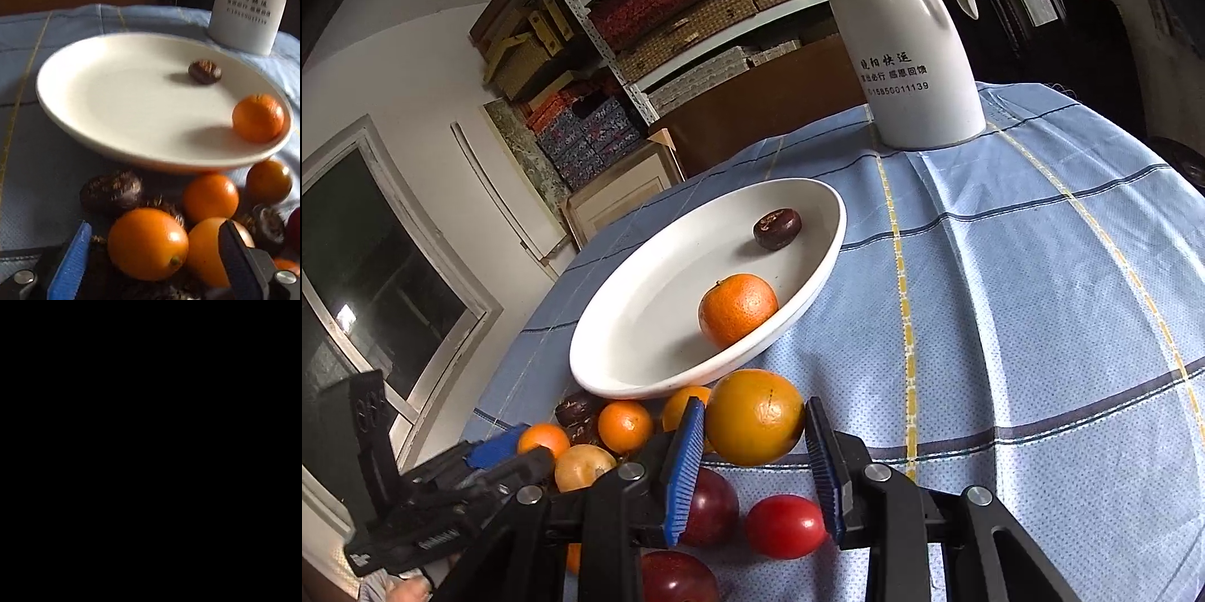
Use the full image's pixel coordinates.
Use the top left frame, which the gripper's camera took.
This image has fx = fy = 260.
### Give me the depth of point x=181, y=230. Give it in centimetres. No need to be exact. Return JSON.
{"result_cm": 12}

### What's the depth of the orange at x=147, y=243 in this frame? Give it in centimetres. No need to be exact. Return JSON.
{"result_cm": 11}

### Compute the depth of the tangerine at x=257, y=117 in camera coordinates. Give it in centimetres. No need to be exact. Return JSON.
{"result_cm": 21}

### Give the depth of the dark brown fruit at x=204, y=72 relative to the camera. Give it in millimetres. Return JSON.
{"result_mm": 303}

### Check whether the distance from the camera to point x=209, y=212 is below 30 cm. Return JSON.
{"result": true}

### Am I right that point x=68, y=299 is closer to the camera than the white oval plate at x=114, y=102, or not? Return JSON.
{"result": true}

